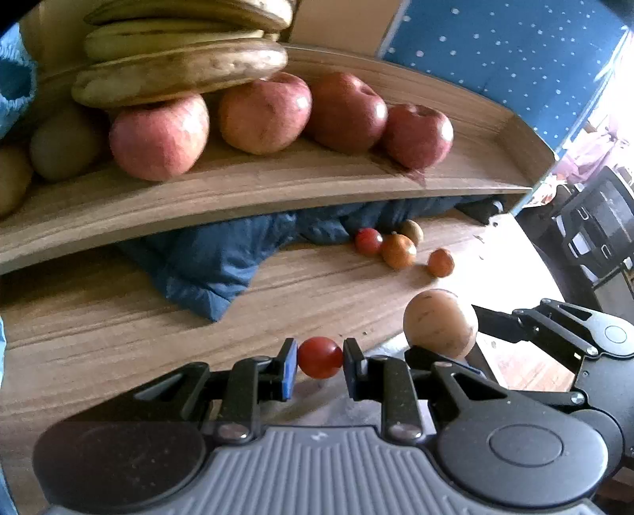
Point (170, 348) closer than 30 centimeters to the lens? yes
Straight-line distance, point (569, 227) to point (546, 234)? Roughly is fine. Somewhere around 39 centimeters.
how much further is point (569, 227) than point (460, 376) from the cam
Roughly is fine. Point (569, 227) is farther by 109 centimeters.
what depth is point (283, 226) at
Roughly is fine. 21 centimeters or so.
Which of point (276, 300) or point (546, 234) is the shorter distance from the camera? Point (276, 300) is closest.
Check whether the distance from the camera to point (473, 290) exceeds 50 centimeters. no
